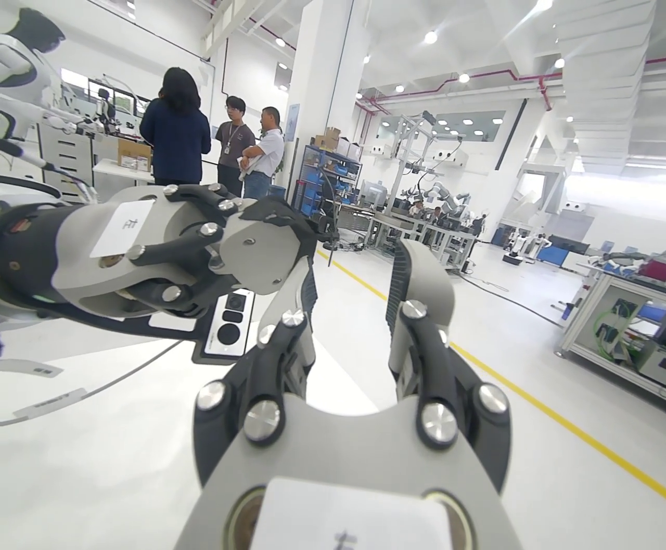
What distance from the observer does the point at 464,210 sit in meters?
4.06

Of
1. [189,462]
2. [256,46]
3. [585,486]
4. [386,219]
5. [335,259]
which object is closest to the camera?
[189,462]

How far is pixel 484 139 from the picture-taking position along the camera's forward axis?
6.67 m

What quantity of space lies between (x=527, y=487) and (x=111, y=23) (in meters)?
9.12

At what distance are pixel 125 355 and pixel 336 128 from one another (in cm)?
569.0

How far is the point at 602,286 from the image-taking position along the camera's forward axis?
2189 millimetres

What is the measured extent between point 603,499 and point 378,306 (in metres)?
1.78

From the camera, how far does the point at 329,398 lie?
0.44 meters

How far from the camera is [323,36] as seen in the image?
180.76 inches

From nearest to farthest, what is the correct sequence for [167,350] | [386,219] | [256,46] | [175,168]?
[167,350] < [175,168] < [386,219] < [256,46]

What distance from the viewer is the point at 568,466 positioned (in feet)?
4.00

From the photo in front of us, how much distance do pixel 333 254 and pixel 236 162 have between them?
186.2 centimetres

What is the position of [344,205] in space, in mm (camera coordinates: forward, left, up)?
(4450, 164, 984)

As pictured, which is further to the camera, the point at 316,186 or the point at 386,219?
the point at 316,186

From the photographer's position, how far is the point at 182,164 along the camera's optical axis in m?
2.06

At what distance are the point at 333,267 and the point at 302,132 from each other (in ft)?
11.70

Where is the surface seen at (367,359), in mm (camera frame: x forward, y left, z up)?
(1642, -102, -722)

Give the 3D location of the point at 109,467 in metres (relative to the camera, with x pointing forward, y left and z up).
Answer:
(0.268, 0.286, -0.246)

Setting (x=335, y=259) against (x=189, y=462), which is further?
(x=335, y=259)

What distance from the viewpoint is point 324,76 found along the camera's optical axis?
15.995ft

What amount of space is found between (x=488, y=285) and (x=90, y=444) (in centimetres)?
495.2

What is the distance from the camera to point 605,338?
221.4 centimetres

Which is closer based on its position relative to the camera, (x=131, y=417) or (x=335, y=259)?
(x=131, y=417)
